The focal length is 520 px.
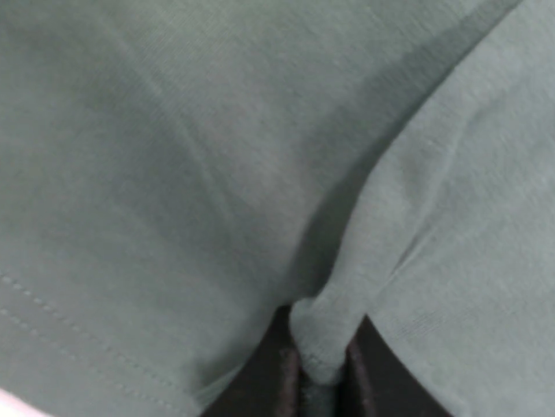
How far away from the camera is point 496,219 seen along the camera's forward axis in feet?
0.34

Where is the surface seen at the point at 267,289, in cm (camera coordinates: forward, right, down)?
(11.0, -0.2, 1.7)

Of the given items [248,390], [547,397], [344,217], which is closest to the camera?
[248,390]

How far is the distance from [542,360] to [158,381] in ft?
0.29

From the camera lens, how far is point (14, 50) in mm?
89

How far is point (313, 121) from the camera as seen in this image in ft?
0.31

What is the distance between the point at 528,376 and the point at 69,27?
12.2cm

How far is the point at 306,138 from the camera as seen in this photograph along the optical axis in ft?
0.32

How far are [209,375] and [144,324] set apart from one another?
0.064 ft

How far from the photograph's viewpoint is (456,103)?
0.310ft

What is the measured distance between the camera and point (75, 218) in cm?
10.2

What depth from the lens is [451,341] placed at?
117 mm

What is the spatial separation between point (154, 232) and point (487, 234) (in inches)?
2.65

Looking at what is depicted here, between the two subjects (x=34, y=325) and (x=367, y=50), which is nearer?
(x=367, y=50)

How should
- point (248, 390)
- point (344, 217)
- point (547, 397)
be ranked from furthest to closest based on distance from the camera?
point (547, 397) > point (344, 217) > point (248, 390)

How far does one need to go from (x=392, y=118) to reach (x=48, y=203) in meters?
0.07

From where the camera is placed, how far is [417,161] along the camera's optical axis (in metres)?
0.10

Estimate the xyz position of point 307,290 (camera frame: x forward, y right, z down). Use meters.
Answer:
(0.110, 0.006, 0.017)

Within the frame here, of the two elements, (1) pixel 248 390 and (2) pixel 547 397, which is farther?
(2) pixel 547 397

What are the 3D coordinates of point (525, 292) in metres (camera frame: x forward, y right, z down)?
(0.112, 0.055, 0.019)

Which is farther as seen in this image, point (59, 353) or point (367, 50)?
point (59, 353)

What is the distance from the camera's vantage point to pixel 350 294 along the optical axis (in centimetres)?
10.3
